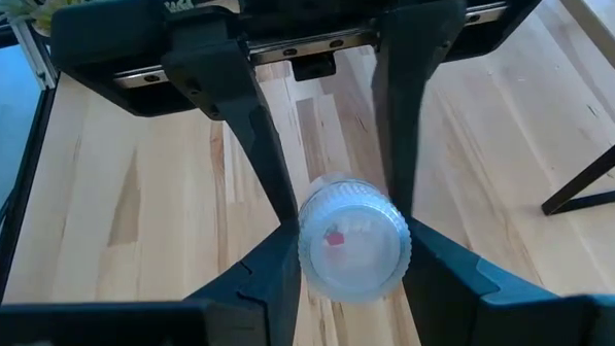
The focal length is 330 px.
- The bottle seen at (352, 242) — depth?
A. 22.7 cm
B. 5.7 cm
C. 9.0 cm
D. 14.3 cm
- C. 9.0 cm
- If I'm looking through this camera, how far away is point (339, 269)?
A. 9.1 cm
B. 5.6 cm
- A. 9.1 cm
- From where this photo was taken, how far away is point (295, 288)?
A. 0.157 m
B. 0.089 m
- B. 0.089 m
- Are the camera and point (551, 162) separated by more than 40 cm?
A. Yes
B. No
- B. No
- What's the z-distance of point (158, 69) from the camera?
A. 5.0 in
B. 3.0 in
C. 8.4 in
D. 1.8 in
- A. 5.0 in
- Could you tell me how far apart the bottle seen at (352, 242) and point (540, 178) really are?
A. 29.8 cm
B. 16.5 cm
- A. 29.8 cm
